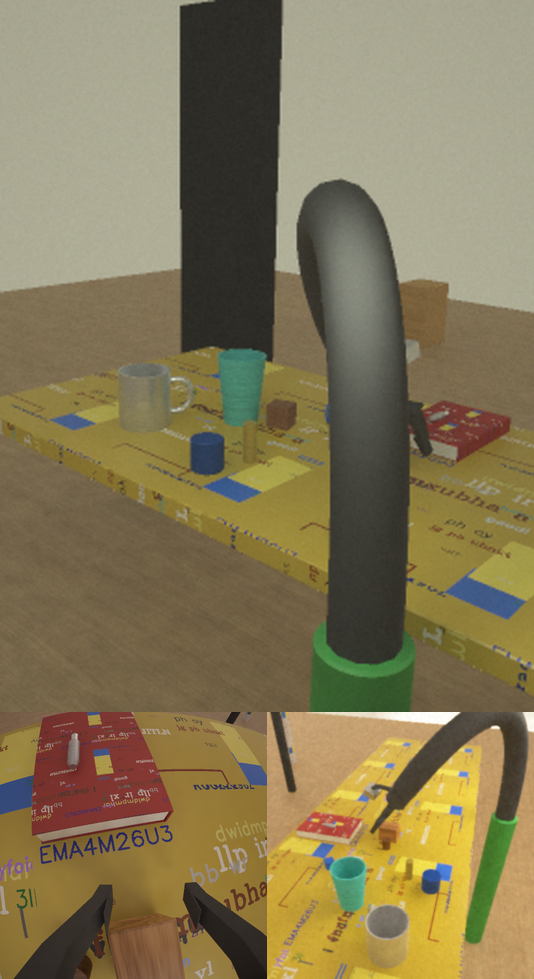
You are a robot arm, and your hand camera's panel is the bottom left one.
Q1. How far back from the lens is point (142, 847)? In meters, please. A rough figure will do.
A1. 0.16

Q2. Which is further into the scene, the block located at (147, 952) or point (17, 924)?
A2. point (17, 924)

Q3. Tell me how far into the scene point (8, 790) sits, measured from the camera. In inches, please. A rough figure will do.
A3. 6

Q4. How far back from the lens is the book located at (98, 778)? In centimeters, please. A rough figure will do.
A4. 15

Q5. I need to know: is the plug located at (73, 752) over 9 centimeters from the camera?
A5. Yes.

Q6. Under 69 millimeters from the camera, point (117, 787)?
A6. No.

